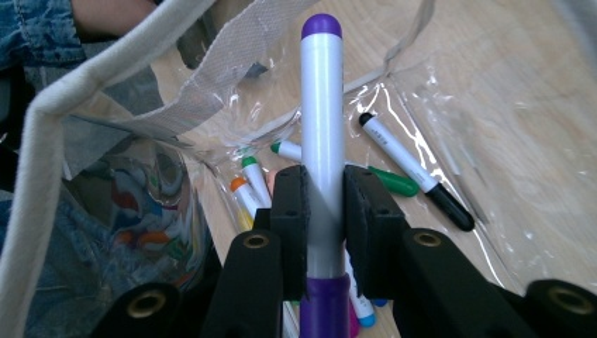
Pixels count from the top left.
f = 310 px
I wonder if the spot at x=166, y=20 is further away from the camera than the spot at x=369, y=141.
No
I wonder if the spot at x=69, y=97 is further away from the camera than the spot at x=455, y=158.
No
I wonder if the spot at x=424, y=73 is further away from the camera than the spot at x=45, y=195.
Yes
